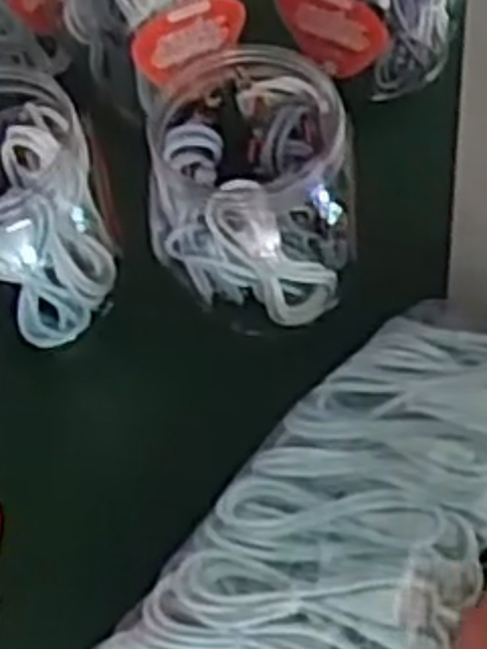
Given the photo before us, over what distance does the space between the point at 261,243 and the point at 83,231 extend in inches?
4.15

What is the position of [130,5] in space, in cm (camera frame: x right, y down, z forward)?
(-6.2, -17.5, 66.1)

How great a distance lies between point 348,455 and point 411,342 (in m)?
0.072

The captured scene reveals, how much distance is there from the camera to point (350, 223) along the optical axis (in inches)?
23.92

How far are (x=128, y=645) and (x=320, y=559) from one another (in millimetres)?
95

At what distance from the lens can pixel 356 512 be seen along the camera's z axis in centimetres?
56.9

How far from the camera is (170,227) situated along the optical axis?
1.957ft

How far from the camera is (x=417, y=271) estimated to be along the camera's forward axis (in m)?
0.850

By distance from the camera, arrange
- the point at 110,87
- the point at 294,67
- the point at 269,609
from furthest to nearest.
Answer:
the point at 110,87, the point at 294,67, the point at 269,609

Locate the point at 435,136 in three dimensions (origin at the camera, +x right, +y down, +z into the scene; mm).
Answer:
(133, -130, 831)

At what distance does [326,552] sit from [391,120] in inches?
14.34

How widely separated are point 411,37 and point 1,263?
273 millimetres

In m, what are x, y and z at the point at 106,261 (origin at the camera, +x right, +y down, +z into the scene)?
(-0.073, -0.034, 0.651)

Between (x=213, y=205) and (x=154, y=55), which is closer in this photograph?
(x=213, y=205)

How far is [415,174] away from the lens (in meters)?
0.842

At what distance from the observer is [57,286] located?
24.77 inches

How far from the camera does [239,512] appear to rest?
579mm

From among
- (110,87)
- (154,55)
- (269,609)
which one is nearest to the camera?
(269,609)

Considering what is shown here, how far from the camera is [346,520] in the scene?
1.866 ft

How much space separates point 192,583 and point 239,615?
0.092 feet

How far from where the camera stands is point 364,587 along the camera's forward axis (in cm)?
53.2

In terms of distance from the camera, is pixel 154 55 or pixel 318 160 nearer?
pixel 318 160
